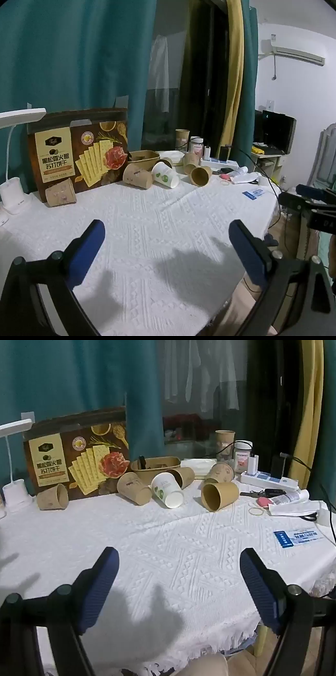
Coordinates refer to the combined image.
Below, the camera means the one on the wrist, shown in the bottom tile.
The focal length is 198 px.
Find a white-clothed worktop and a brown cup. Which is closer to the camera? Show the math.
White-clothed worktop: pixel (191, 539), depth: about 40.3 cm
Brown cup: pixel (134, 488), depth: about 51.8 cm
Comparison: 40.3 < 51.8
Closer to the camera: white-clothed worktop
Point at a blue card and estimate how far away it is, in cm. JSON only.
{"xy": [296, 537], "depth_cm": 37.8}
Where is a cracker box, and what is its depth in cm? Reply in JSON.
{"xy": [79, 461], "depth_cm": 53.0}
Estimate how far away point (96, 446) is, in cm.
53.0
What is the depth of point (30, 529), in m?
0.422
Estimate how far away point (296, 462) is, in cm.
89.5
